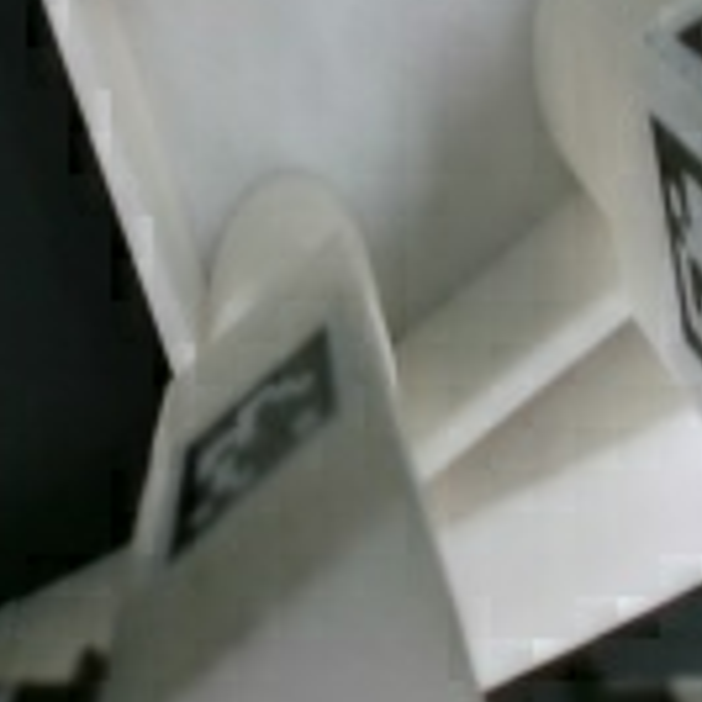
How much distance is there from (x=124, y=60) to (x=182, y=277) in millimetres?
24

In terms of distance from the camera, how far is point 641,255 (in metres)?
0.133

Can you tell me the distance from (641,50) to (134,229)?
0.077 m

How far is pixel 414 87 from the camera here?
0.518 feet

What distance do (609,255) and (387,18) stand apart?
1.81 inches

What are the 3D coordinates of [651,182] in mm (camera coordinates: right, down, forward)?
(43, -14, 122)

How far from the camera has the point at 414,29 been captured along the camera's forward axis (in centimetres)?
15.5

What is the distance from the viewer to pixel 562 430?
0.488ft

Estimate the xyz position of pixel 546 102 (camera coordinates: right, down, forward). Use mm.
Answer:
(37, -26, 159)

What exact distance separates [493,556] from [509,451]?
11mm

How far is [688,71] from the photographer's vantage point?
0.106 m

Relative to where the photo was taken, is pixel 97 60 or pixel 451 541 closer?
pixel 97 60

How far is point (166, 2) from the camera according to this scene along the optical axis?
0.486ft

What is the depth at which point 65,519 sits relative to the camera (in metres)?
0.167

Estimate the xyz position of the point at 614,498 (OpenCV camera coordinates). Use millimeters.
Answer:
(45, 14, 149)

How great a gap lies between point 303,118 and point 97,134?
1.67 inches

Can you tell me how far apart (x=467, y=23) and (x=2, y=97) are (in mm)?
86

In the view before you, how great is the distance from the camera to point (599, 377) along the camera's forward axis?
15.0 centimetres

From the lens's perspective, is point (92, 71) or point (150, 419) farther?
point (150, 419)

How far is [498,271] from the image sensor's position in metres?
0.164

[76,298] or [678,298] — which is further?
[76,298]
